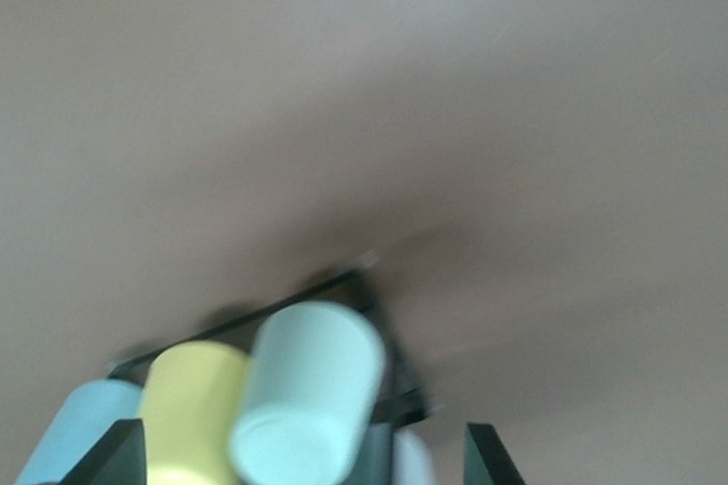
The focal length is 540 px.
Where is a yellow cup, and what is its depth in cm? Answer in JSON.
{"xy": [191, 438], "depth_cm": 28.5}
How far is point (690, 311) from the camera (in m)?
0.384
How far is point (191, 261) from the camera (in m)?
0.403
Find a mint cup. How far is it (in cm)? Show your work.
Pixel: (307, 395)
Endpoints: (245, 381), (369, 418)
Apparent size = √((369 - 245)² + (418 - 381)²) = 129 px
Physical size ≈ 6.7 cm
Depth = focal length · physical size / apparent size = 540 · 6.7 / 129 = 28.0 cm
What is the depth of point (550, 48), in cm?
33.3
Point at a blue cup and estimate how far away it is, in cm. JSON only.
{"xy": [69, 438], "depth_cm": 32.1}
